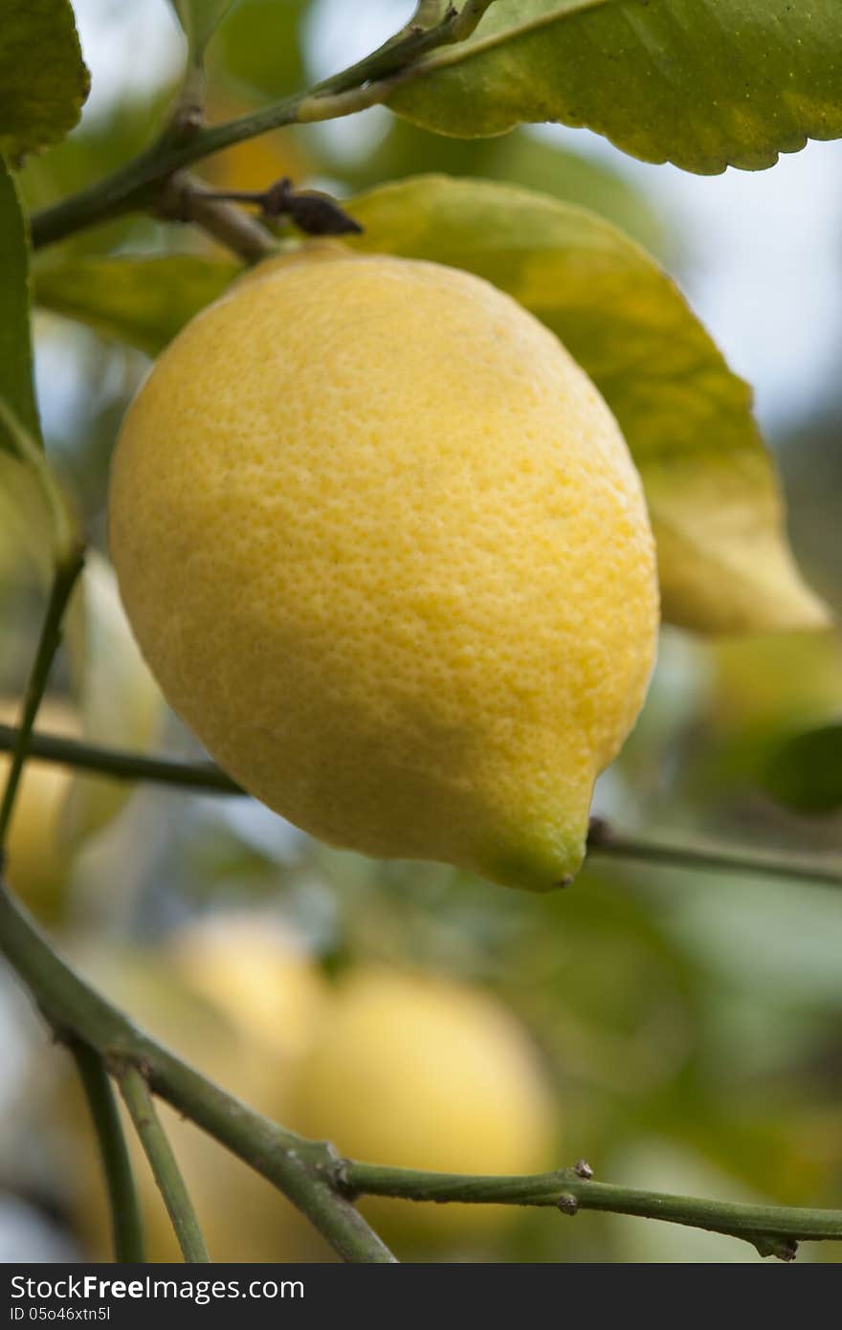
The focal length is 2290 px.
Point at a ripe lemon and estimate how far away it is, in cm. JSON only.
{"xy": [392, 560], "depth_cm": 26.8}
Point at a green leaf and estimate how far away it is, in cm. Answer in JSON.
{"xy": [596, 331], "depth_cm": 32.9}
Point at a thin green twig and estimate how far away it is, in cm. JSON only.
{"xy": [112, 1153], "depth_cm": 30.4}
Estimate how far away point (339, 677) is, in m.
0.268
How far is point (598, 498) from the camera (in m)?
0.277
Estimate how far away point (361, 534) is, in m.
0.268
